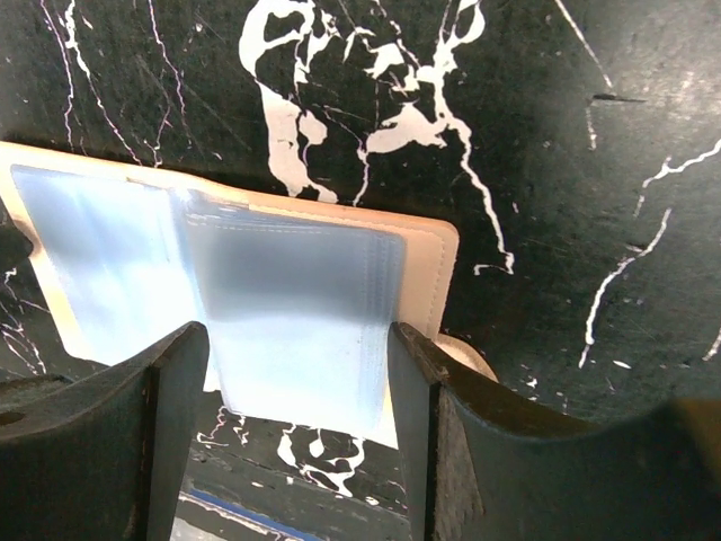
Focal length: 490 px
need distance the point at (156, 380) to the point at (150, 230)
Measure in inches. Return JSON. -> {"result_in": 3}
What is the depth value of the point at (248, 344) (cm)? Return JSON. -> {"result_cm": 18}
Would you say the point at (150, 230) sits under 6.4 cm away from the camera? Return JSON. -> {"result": false}
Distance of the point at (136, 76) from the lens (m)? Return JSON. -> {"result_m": 0.13}
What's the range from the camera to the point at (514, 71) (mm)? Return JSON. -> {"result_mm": 104}
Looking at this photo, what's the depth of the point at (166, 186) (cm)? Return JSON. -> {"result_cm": 15}
